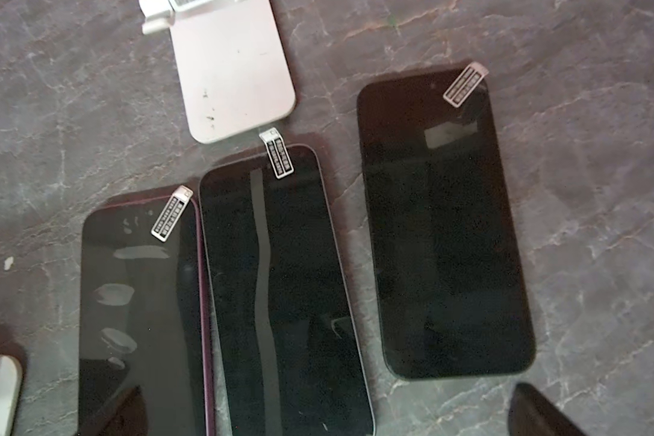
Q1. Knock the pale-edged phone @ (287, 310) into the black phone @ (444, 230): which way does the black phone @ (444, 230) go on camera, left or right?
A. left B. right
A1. B

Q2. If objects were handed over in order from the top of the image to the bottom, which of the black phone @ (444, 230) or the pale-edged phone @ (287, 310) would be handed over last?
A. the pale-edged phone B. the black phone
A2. A

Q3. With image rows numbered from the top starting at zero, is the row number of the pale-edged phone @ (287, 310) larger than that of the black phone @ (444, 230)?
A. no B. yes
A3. B

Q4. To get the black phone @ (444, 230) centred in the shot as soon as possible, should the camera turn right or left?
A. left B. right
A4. B

